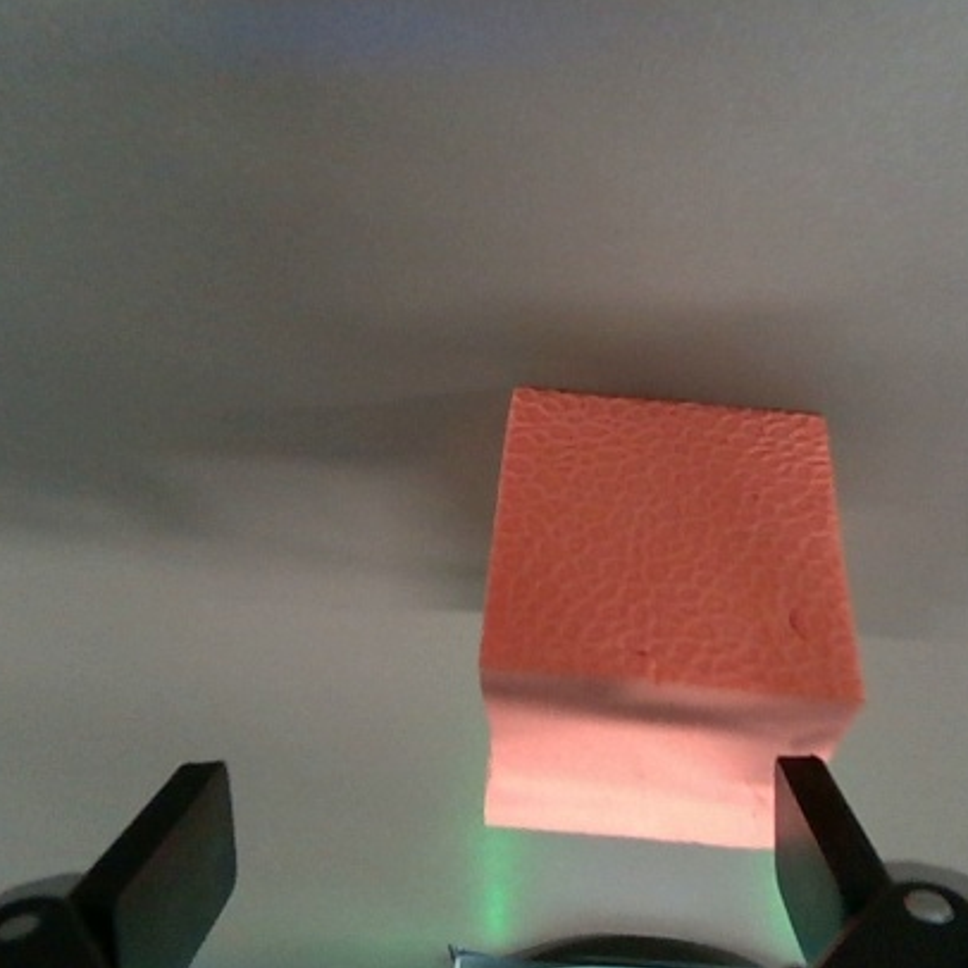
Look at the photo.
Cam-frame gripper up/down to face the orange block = Up
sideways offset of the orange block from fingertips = 1.0 inches right
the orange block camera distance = 5.5 inches
